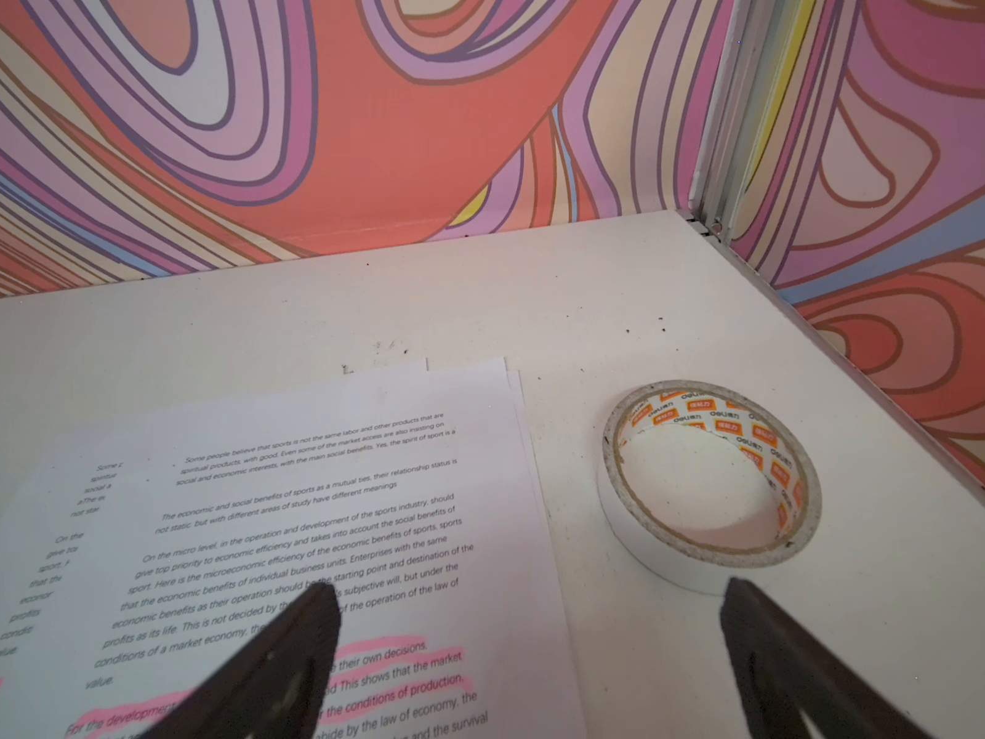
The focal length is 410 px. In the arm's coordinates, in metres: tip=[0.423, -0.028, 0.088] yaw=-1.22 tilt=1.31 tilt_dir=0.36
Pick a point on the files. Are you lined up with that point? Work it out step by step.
Files: at (339, 512)
Spot straight below the gripper: (532, 696)
Gap right in the image ≈ -0.092 m
Gap up in the image ≈ 0.069 m
Image right, in the arm's axes = (cos(yaw), sin(yaw)) = (cos(-1.22), sin(-1.22)) = (0.344, -0.939)
Image up, in the arm's axes = (-sin(yaw), cos(yaw)) = (0.939, 0.344)
Move = gap right * image right + gap up * image up = -0.092 * (0.344, -0.939) + 0.069 * (0.939, 0.344) = (0.033, 0.110) m
New position = tip + move = (0.423, -0.028) + (0.033, 0.110) = (0.456, 0.082) m
Length of the move = sqrt(0.033^2 + 0.110^2) = 0.115 m
Lined up (within 0.02 m)? 0.115 >= 0.02, so no
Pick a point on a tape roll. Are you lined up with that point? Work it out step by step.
Tape roll: at (708, 478)
Spot straight below the gripper: (532, 696)
Gap right in the image ≈ 0.089 m
Gap up in the image ≈ 0.079 m
Image right, in the arm's axes = (cos(yaw), sin(yaw)) = (cos(-1.22), sin(-1.22)) = (0.344, -0.939)
Image up, in the arm's axes = (-sin(yaw), cos(yaw)) = (0.939, 0.344)
Move = gap right * image right + gap up * image up = 0.089 * (0.344, -0.939) + 0.079 * (0.939, 0.344) = (0.105, -0.056) m
New position = tip + move = (0.423, -0.028) + (0.105, -0.056) = (0.528, -0.084) m
Length of the move = sqrt(0.105^2 + (-0.056)^2) = 0.119 m
Lined up (within 0.02 m)? 0.119 >= 0.02, so no
